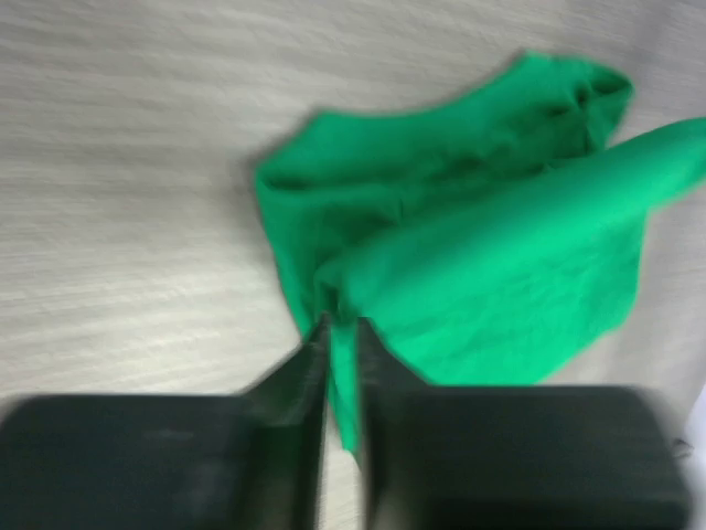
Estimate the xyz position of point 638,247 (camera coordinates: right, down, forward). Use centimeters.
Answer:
(23.6, -1.6, 35.6)

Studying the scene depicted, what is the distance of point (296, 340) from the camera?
0.778 ft

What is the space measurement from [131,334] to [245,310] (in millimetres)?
52

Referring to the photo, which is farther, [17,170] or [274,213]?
[274,213]

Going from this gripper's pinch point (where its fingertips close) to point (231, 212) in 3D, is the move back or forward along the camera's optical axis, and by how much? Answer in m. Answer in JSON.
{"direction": "forward", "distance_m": 0.045}

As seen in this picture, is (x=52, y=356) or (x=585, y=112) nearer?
(x=52, y=356)

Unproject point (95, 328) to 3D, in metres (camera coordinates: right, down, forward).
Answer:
(-0.112, 0.026, 0.185)

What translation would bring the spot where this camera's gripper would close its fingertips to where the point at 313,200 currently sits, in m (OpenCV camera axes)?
(-0.015, -0.049, 0.049)

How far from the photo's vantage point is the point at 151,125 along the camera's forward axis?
167 millimetres

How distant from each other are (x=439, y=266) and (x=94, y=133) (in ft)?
0.47

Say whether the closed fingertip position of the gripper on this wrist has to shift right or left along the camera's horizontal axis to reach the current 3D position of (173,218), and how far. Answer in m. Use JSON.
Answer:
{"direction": "left", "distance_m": 0.074}

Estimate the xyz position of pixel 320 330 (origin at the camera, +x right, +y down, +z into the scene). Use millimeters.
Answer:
(-9, 18, 120)

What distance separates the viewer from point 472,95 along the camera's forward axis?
0.753ft

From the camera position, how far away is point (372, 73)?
20.1 cm

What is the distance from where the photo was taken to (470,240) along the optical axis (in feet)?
0.60

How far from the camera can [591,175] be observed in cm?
20.7

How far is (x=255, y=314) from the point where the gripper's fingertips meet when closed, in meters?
0.08

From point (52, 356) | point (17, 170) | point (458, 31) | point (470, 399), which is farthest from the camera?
point (458, 31)

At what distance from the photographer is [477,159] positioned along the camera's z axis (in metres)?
0.24

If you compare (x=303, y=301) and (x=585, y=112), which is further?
(x=585, y=112)

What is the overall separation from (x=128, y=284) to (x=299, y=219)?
79mm

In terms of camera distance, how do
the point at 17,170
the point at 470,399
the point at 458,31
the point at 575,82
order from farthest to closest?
the point at 575,82 → the point at 458,31 → the point at 17,170 → the point at 470,399

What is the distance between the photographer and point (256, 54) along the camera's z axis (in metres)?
0.18

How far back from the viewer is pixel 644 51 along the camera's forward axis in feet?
0.92

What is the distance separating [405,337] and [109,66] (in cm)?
19.1

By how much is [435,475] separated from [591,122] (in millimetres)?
290

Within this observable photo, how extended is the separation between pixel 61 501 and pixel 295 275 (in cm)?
18.5
